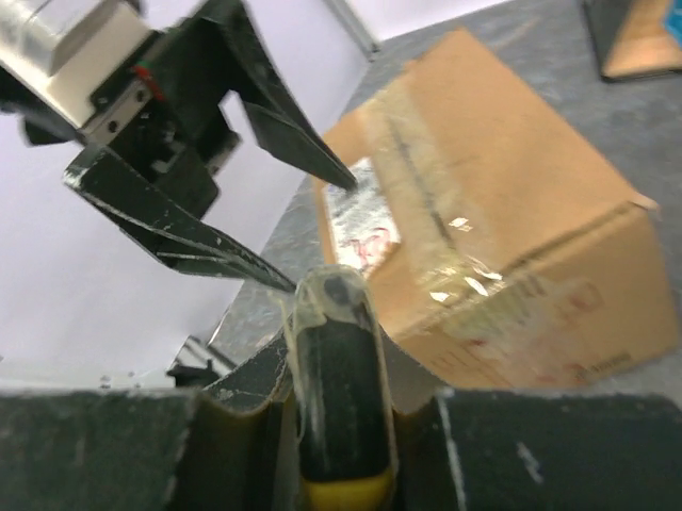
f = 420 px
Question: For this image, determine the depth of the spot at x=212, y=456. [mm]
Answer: The spot at x=212, y=456 sits about 37 millimeters away.

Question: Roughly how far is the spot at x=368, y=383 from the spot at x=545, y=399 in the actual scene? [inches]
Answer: The distance is about 1.4 inches.

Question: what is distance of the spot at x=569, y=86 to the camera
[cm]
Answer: It's 49.8 centimeters away.

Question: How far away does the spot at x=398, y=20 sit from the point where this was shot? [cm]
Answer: I'd say 83.5 centimeters.

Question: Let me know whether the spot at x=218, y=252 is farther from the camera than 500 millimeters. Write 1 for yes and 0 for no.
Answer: 0

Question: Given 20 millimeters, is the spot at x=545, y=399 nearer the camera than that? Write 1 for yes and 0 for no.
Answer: 0

